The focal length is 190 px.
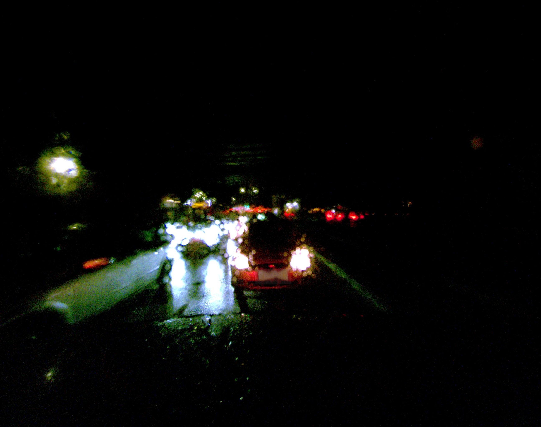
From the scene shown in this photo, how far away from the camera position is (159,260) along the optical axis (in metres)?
4.06

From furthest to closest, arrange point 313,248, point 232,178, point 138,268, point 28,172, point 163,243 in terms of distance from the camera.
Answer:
point 232,178 > point 28,172 > point 313,248 > point 163,243 > point 138,268

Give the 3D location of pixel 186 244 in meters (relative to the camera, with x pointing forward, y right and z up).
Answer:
(8.06, -3.63, -1.22)

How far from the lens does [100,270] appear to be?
8.11ft

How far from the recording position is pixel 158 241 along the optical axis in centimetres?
448

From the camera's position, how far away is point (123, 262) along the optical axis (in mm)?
3079

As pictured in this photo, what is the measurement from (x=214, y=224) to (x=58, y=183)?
9.16m

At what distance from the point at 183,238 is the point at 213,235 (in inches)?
49.1

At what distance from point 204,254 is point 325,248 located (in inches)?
202

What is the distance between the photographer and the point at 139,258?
140 inches

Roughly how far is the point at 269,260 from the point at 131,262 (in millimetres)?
2442

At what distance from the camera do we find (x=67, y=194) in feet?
36.9

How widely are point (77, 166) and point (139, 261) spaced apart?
51.4ft

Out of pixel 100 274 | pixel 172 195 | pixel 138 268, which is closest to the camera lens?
pixel 100 274

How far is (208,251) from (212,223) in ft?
7.04

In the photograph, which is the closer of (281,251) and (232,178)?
(281,251)

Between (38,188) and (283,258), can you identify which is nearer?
(283,258)

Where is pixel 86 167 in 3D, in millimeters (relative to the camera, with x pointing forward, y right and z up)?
(13251, -12932, 3369)

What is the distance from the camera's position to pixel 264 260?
3.67 meters

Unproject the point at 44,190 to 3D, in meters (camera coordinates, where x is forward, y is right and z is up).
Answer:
(10.06, -12.00, 1.31)

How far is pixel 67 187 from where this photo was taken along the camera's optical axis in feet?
36.7

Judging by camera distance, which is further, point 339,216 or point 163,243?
point 339,216

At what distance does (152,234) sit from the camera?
4273 mm
